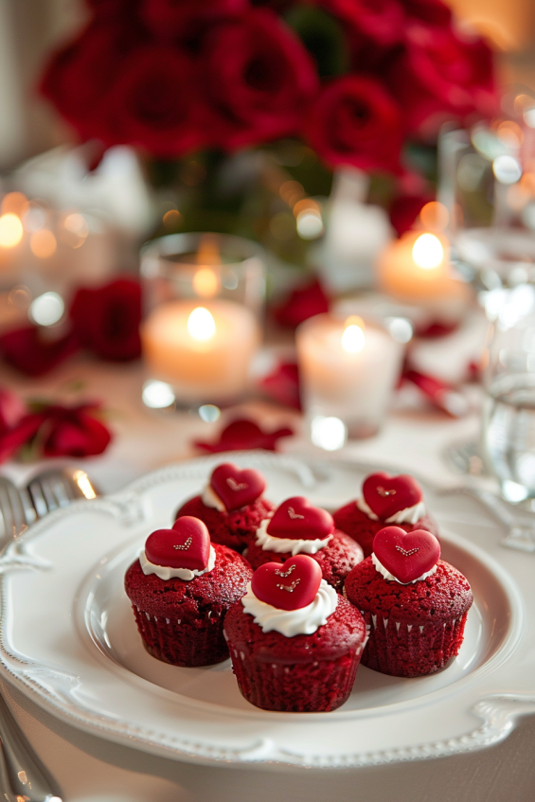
Prompt: What size is the glass votive holder at pixel (x=200, y=317) along its longest edge in m? Return JSON.
Response: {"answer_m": 0.104}

Prompt: Estimate the actual length of the white frosting swirl at pixel (x=293, y=616). Answer in m. Return JSON.
Response: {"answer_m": 0.036}

Prompt: How wide should I open the fingers to get around the red velvet cupcake at pixel (x=294, y=639) in m? Return JSON.
Response: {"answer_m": 0.059}

Prompt: depth from camera for the white frosting swirl at pixel (x=293, y=616)
Answer in m. Return JSON.
Response: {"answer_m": 0.493}

Prompt: What's the minimum gripper opening that fits around the glass votive holder at pixel (x=200, y=317) in m? Return JSON.
Response: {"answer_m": 0.070}

Prompt: Please estimate how far the red velvet cupcake at pixel (x=294, y=639) lies from the cupcake wrapper at pixel (x=294, y=682). Answer in m. Return JSON.
Response: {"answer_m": 0.016}

